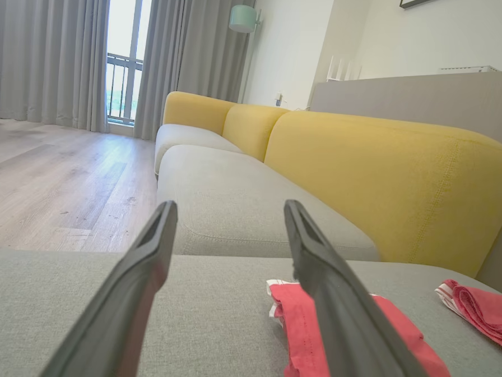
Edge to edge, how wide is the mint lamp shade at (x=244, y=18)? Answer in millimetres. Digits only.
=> 315
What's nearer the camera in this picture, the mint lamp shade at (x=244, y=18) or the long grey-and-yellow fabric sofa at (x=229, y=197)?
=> long grey-and-yellow fabric sofa
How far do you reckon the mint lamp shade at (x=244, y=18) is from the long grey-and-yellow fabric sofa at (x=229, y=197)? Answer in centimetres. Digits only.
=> 282.1
